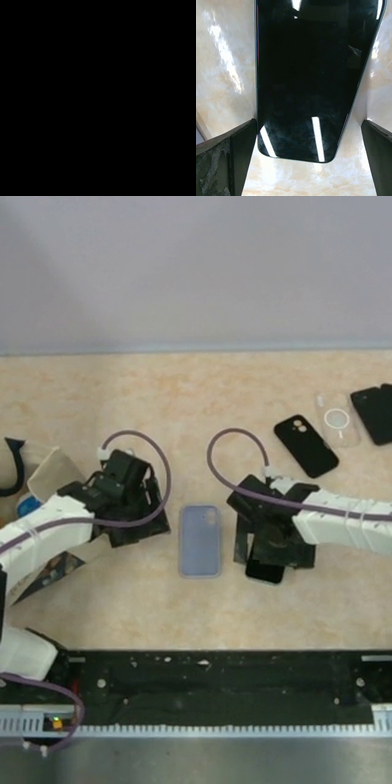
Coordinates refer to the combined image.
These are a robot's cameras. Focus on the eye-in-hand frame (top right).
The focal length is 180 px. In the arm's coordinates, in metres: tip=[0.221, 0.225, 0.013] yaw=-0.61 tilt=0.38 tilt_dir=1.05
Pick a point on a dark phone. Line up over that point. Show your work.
Dark phone: at (312, 73)
Going straight down, the gripper lands at: (309, 123)
Gap right in the image ≈ 0.002 m
Gap up in the image ≈ 0.046 m
Image right, in the arm's axes = (cos(yaw), sin(yaw)) = (cos(-0.61), sin(-0.61)) = (0.820, -0.573)
Image up, in the arm's axes = (-sin(yaw), cos(yaw)) = (0.573, 0.820)
Move = gap right × image right + gap up × image up = 0.002 × (0.820, -0.573) + 0.046 × (0.573, 0.820) = (0.028, 0.037) m
Target = tip + move = (0.221, 0.225) + (0.028, 0.037) = (0.249, 0.262) m
Length of the move = √(0.028² + 0.037²) = 0.046 m
Lined up already (within 0.02 m)? 0.046 ≥ 0.02, so no
